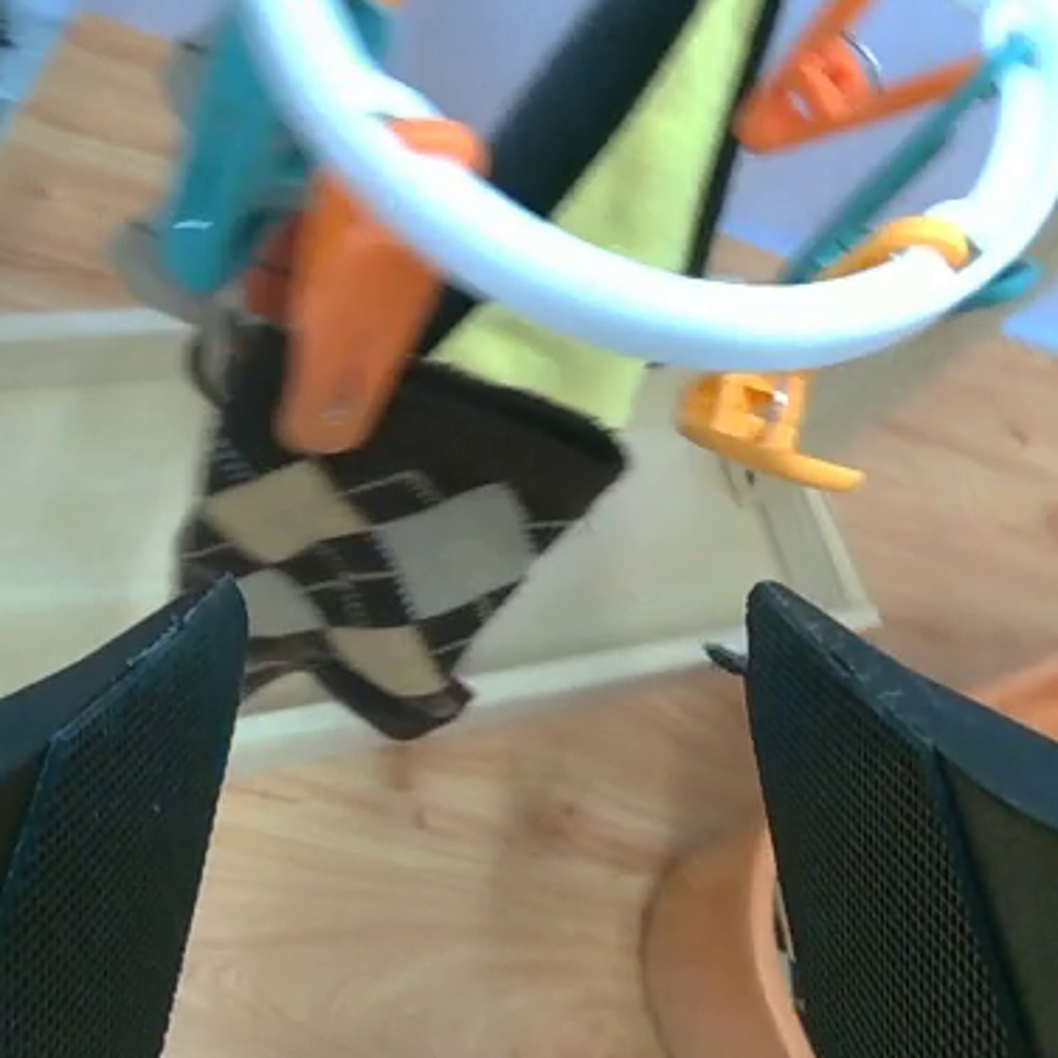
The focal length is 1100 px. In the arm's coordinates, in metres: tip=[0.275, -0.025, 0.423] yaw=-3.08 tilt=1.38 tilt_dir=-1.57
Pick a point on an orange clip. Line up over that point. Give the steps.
Orange clip: pixel (825, 94)
Going straight down, the gripper lands at: (262, 928)
Error right in the picture ≈ 0.072 m
Error up in the picture ≈ 0.122 m
Picture right, in the arm's axes = (cos(yaw), sin(yaw)) = (cos(-3.08), sin(-3.08)) = (-0.998, -0.062)
Picture up, in the arm's axes = (-sin(yaw), cos(yaw)) = (0.062, -0.998)
Move = error right * picture right + error up * picture up = 0.072 * (-0.998, -0.062) + 0.122 * (0.062, -0.998) = (-0.064, -0.126) m
New position = tip + move = (0.275, -0.025) + (-0.064, -0.126) = (0.211, -0.151) m
Length of the move = sqrt((-0.064)^2 + (-0.126)^2) = 0.141 m
Lined up to begin with (within 0.02 m)? 0.141 >= 0.02, so no
